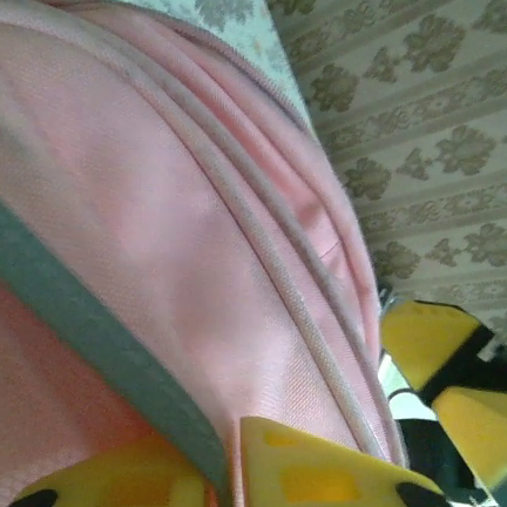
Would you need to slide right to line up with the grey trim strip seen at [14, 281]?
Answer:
No
